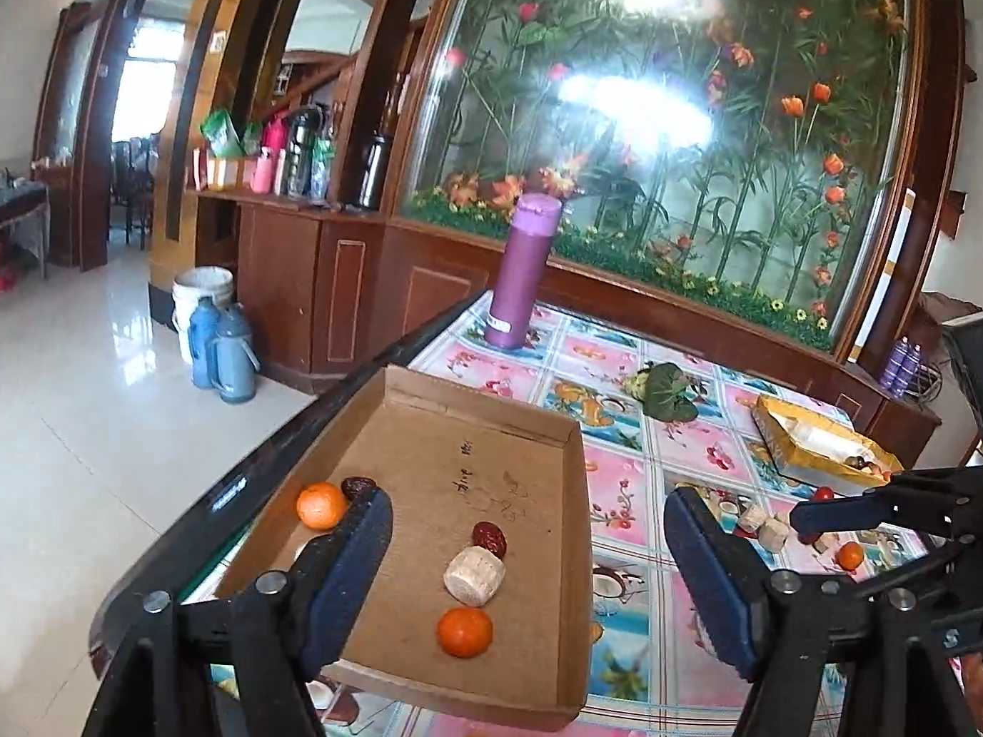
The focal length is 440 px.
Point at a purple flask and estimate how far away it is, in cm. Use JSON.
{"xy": [537, 213], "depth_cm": 56.5}
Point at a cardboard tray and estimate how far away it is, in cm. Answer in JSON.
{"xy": [457, 458], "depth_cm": 38.9}
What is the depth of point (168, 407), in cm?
127.6
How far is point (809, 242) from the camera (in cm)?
136.6
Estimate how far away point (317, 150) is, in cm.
147.5
